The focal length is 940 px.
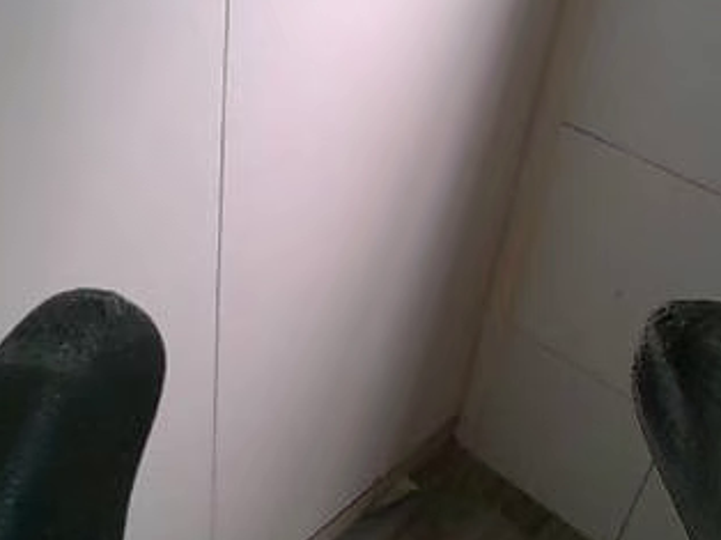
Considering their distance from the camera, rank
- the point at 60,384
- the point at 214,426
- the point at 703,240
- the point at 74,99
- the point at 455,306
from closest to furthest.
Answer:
the point at 60,384 → the point at 74,99 → the point at 214,426 → the point at 703,240 → the point at 455,306

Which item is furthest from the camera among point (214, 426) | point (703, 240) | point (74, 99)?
point (703, 240)

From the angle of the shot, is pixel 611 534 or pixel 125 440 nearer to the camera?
pixel 125 440

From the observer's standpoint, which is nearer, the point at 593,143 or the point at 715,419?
the point at 715,419

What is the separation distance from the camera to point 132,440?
0.093 meters

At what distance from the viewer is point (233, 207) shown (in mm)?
585

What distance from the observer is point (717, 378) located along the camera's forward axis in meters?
0.087

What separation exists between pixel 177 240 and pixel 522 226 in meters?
0.463

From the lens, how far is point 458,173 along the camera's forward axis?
801 mm

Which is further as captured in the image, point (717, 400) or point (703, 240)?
point (703, 240)

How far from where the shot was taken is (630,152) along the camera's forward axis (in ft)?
2.704

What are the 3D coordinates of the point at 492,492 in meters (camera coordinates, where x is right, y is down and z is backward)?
(0.150, 0.253, -1.072)

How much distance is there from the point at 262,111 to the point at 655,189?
0.415 metres

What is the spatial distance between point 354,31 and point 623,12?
0.298 metres

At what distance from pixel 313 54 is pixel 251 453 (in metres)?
0.362

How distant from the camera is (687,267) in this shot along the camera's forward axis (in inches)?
32.85

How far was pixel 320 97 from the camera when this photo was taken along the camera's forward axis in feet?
1.955

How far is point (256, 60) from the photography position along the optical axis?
53.4cm

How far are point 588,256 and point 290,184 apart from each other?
15.20 inches

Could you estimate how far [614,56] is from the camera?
0.797 metres

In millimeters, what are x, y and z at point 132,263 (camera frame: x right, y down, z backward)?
(-133, -4, -540)

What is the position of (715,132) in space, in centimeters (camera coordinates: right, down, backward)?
(29.2, -11.4, -76.6)
